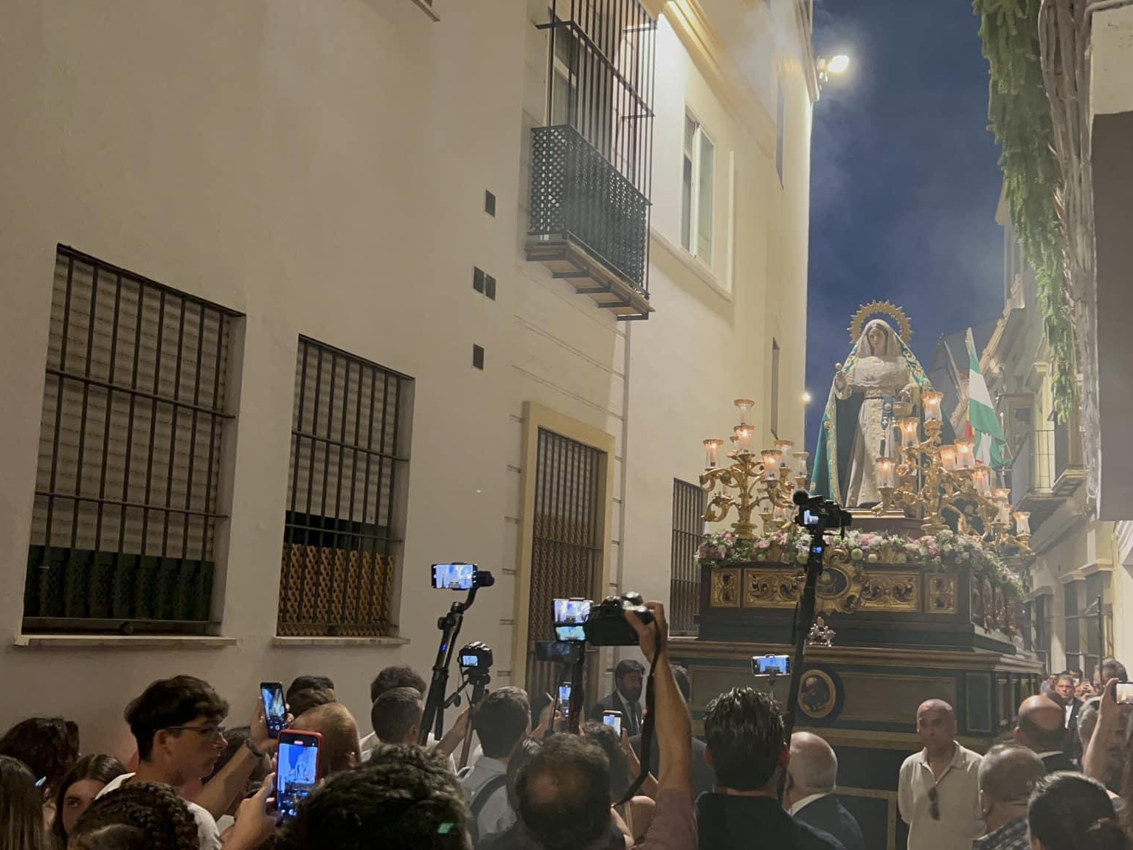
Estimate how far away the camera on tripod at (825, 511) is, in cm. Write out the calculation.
Edge pixels: (793, 501), (852, 520)
True size across the view ≈ 24.7 cm
Apparent size = √((852 - 793)² + (520 - 501)²) = 62 px
Focal length ≈ 1330 px
Depth = focal length · true size / apparent size = 1330 · 24.7 / 62 = 529.9 cm
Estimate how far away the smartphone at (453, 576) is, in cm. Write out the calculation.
Edge pixels: (431, 576), (474, 577)
True size across the view ≈ 18.5 cm
Apparent size = √((474 - 431)² + (577 - 576)²) = 43 px
Depth = focal length · true size / apparent size = 1330 · 18.5 / 43 = 572.2 cm
